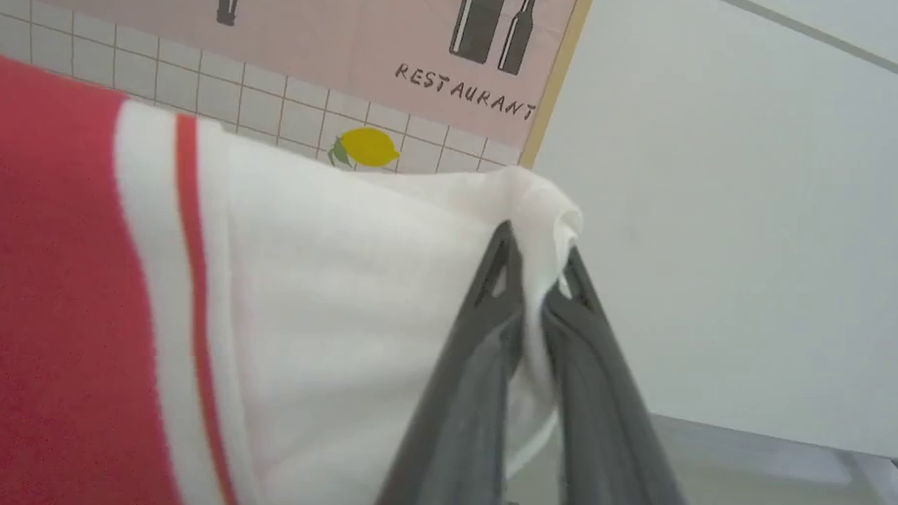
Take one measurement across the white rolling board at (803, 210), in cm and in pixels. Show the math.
Real size ≈ 78.5 cm
Opposite edges: (714, 425), (865, 63)
Size in pixels = √((865 − 714)² + (425 − 63)²) = 392 px
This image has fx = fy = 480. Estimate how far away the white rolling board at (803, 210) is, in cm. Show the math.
Depth = focal length × real size ÷ size in pixels = 480 × 78.5 ÷ 392 = 96.1 cm
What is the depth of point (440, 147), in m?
0.611
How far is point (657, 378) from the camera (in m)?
1.002
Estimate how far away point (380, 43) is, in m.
0.563
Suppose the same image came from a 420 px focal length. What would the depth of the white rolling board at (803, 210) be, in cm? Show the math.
Depth = focal length × real size ÷ size in pixels = 420 × 78.5 ÷ 392 = 84.1 cm
